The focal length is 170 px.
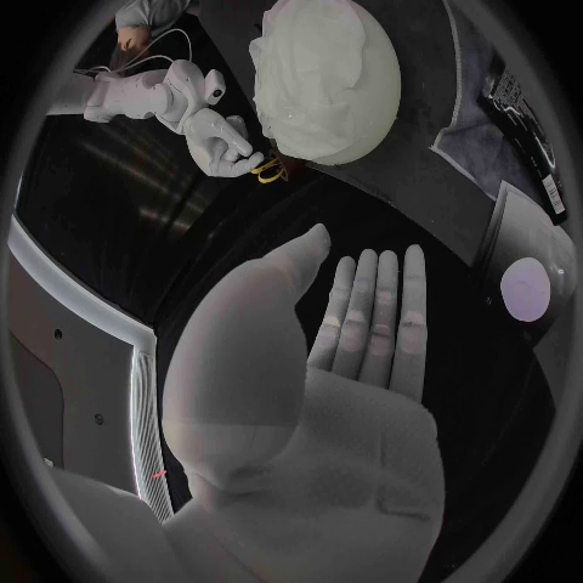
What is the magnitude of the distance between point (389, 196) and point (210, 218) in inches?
46.54

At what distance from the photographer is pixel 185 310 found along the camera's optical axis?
3.573ft

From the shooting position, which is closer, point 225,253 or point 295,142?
point 295,142

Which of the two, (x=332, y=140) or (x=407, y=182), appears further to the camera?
(x=407, y=182)

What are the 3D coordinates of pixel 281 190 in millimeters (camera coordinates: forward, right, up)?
(1010, -82, 541)

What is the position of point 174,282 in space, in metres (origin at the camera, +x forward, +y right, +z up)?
(1.169, -0.996, 0.066)

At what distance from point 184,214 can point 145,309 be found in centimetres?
78.6

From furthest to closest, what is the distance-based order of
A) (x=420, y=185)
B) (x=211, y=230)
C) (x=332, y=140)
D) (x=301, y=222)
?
(x=211, y=230) > (x=301, y=222) > (x=420, y=185) > (x=332, y=140)

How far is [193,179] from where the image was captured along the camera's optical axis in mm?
876

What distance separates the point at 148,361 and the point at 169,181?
1153 mm

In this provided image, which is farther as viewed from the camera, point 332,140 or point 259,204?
point 259,204

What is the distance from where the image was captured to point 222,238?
111.6 cm

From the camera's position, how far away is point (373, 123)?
0.110 metres

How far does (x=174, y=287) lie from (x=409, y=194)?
156.0 centimetres

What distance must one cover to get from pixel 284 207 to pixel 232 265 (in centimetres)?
42.9

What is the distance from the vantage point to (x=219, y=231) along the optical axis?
45.50 inches

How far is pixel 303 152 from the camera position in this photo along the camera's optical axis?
6.03 inches

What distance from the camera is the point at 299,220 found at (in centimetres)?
85.6

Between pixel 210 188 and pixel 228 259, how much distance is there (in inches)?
17.01

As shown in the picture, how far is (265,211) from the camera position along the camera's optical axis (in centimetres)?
100.7

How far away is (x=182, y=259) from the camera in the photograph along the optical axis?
1124 millimetres

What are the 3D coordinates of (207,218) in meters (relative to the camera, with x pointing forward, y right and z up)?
(1.076, -0.638, 0.440)

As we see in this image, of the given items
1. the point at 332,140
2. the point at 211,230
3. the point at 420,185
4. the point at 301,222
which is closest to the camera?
the point at 332,140
